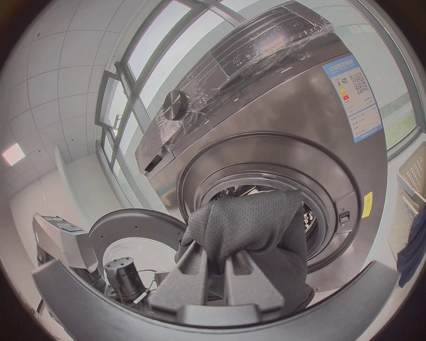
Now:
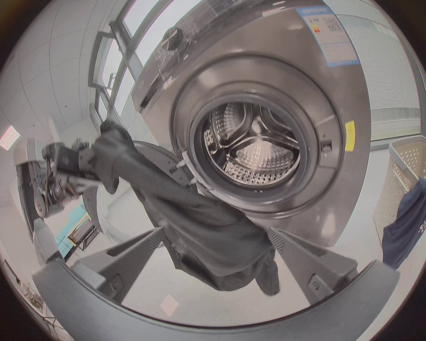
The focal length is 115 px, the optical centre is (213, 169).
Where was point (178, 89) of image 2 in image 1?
[185, 165]
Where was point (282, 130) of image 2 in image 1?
hidden
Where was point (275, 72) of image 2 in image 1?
[296, 155]
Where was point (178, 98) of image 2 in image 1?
[185, 172]
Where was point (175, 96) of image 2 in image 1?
[182, 170]
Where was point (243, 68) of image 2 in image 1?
[259, 150]
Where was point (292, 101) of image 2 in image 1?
[313, 182]
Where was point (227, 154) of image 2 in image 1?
hidden
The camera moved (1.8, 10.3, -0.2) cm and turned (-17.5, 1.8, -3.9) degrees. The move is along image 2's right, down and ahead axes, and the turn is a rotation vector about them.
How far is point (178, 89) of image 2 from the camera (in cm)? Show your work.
Same point in image 1: (185, 165)
Lens distortion: too large to triangulate
Depth by eye ≈ 23.7 cm
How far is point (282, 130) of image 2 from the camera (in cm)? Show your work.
Same point in image 1: hidden, so can't triangulate
Depth by eye ≈ 42.8 cm
